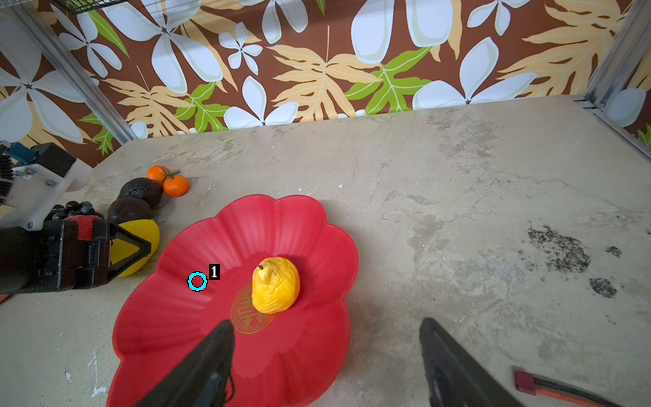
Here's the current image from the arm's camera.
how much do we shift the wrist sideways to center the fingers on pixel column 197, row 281 About 0.160 m left.
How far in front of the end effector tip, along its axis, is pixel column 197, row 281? 0.157 m forward.
